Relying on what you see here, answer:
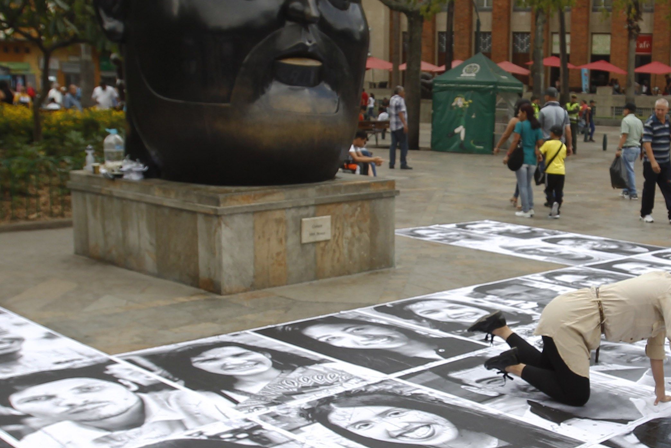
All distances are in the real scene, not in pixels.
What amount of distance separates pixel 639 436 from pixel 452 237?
6.22 meters

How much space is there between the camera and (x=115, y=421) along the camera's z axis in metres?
5.18

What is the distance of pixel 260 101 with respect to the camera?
25.3ft

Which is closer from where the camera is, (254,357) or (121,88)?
(254,357)

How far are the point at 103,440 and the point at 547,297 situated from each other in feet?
14.7

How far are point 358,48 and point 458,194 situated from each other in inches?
285

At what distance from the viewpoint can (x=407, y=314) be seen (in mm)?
7385

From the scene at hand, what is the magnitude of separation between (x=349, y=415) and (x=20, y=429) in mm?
1803

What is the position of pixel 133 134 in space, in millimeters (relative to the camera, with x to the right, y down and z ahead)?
(-2008, -905, 8955)

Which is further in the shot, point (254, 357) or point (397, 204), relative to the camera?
point (397, 204)

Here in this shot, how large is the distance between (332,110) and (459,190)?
7.89m

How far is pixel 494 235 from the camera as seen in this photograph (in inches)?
441

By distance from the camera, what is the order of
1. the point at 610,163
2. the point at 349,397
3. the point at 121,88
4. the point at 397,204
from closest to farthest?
the point at 349,397, the point at 397,204, the point at 610,163, the point at 121,88

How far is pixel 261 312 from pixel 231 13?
252cm

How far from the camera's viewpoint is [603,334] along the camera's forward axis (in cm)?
527

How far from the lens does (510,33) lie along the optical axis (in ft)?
159

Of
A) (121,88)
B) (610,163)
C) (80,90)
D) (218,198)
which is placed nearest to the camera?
(218,198)

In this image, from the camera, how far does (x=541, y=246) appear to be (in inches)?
415

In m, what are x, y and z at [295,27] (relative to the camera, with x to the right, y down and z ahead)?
(-0.35, -1.72, 7.71)

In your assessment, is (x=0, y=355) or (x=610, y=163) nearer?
(x=0, y=355)

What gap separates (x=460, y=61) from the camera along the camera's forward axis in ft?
159

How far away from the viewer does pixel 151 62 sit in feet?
26.1

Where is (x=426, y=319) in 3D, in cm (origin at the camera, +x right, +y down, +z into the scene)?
(75, 77, 724)
